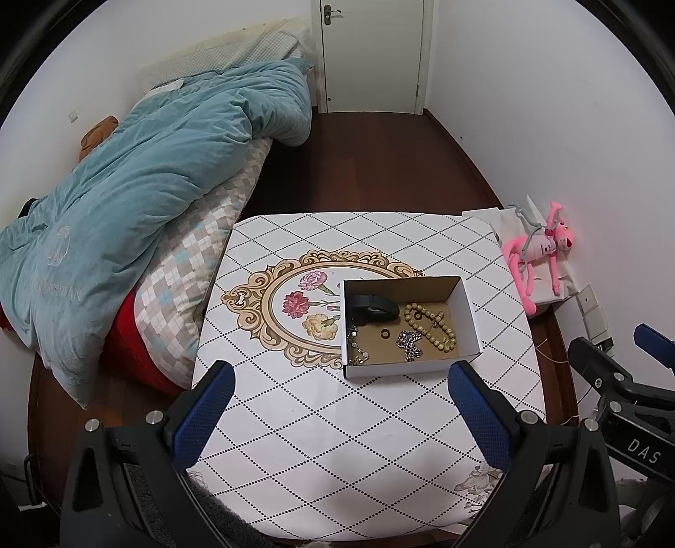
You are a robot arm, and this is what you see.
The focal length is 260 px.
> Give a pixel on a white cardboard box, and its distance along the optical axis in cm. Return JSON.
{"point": [466, 310], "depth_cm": 32.7}
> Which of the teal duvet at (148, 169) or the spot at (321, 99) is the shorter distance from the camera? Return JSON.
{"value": "teal duvet at (148, 169)"}
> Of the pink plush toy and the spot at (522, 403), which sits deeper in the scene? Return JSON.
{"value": "pink plush toy"}
